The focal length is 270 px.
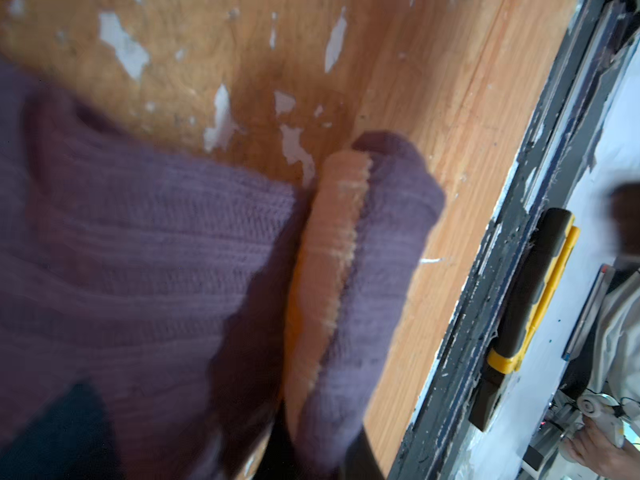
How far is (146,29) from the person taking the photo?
53 millimetres

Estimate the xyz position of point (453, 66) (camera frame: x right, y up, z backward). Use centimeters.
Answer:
(5.3, 6.5, -10.8)

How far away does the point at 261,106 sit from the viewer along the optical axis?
0.230 ft

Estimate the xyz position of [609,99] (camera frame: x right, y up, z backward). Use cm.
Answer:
(24.3, 11.1, -22.8)

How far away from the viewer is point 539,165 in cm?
19.2

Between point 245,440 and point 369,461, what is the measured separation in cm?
4.4

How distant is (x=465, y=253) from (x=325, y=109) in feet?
0.40

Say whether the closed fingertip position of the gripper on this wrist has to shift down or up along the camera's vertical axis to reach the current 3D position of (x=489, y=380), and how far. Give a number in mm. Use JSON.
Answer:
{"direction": "down", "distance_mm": 58}

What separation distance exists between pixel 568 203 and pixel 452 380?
7.07 inches

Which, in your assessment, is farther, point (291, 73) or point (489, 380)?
point (489, 380)

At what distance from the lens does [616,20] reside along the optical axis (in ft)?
0.62

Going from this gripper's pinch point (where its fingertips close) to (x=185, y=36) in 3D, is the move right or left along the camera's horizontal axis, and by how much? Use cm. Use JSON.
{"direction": "left", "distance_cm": 2.6}

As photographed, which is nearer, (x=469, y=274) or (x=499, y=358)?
(x=469, y=274)

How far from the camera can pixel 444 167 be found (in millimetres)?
123

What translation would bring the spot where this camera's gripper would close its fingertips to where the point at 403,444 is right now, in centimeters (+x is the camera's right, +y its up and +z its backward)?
(6.2, -8.7, -10.0)

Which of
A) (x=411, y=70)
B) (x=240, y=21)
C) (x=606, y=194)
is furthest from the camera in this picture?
(x=606, y=194)

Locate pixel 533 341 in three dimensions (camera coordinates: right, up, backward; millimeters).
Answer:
(242, -108, -316)

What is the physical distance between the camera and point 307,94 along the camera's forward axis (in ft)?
0.25

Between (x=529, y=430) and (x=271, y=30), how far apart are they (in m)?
0.65

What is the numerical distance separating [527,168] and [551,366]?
0.39 metres

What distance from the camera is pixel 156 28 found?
2.11 inches

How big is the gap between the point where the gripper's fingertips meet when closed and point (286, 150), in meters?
0.07

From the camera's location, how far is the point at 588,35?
0.584 feet

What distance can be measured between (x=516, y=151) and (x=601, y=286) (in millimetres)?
449

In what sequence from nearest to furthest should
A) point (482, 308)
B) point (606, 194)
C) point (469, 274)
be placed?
point (469, 274) < point (482, 308) < point (606, 194)

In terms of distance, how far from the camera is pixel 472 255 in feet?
0.54

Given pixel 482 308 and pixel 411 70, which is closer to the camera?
pixel 411 70
